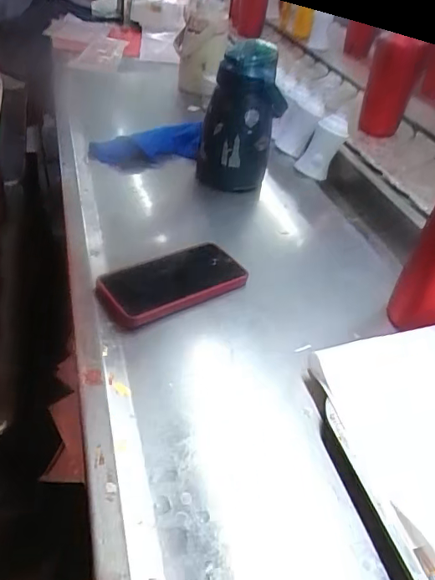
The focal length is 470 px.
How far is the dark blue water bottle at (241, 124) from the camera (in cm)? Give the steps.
Opposite edges: (266, 41), (223, 191)
True size across the line of sight ≈ 24.4 cm
Apparent size = sqrt((266 - 223)^2 + (191 - 41)^2) = 156 px
Distance from the camera = focal length * true size / apparent size = 470 * 24.4 / 156 = 73.5 cm
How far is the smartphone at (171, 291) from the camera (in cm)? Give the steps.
Opposite edges: (104, 309), (233, 257)
True size across the line of sight ≈ 15.9 cm
Apparent size = sqrt((233 - 104)^2 + (309 - 257)^2) = 139 px
Distance from the camera = focal length * true size / apparent size = 470 * 15.9 / 139 = 53.8 cm
